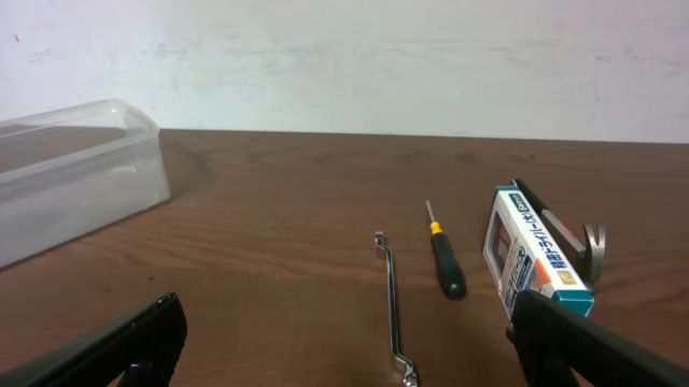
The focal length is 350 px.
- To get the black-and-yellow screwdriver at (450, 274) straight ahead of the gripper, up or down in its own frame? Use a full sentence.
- For pointing at the black-and-yellow screwdriver at (450, 274), the required vertical shift in the end effector's frame is down.
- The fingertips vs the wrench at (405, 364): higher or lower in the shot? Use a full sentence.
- In the shot, the fingertips appear higher than the wrench at (405, 364).
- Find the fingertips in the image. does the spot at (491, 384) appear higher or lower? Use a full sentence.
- The spot at (491, 384) is lower in the image.
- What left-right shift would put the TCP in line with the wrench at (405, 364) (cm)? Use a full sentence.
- The lateral move that lines the hand up with the wrench at (405, 364) is 4.5 cm to the right.
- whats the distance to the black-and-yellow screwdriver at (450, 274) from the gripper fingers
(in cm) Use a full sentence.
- From the fingertips, the distance to the black-and-yellow screwdriver at (450, 274) comes to 23.3 cm.
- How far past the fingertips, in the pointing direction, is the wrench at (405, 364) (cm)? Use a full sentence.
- Depth-wise, along the approach, the wrench at (405, 364) lies in front of the fingers by 10.3 cm.
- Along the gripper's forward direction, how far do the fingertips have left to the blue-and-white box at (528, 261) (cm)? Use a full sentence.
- In the gripper's forward direction, the gap from the tips to the blue-and-white box at (528, 261) measures 13.7 cm.
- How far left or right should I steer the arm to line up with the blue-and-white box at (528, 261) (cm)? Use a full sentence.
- The lateral move that lines the hand up with the blue-and-white box at (528, 261) is 13.4 cm to the right.
